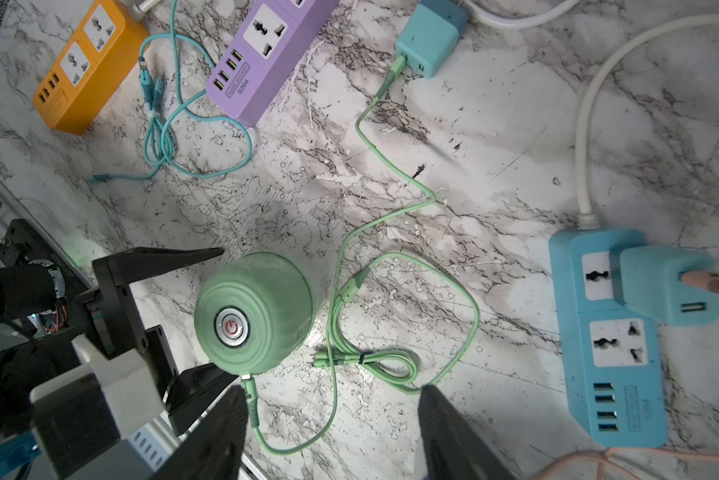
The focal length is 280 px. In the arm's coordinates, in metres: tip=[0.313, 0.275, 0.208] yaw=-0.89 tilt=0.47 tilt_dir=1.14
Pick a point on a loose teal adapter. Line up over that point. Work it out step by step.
Loose teal adapter: at (425, 39)
Going straight down, the gripper lands at: (377, 288)
Gap right in the image ≈ 0.039 m
Gap up in the image ≈ 0.204 m
Image right, in the arm's axes = (cos(yaw), sin(yaw)) = (cos(-0.89), sin(-0.89)) = (0.629, -0.777)
Image up, in the arm's axes = (-sin(yaw), cos(yaw)) = (0.777, 0.629)
Move = gap right * image right + gap up * image up = 0.039 * (0.629, -0.777) + 0.204 * (0.777, 0.629) = (0.183, 0.098) m
Target = tip + move = (0.313, 0.275) + (0.183, 0.098) = (0.496, 0.373) m
Distance to move = sqrt(0.183^2 + 0.098^2) = 0.208 m
Lined up to begin with (within 0.02 m)? 0.208 >= 0.02, so no
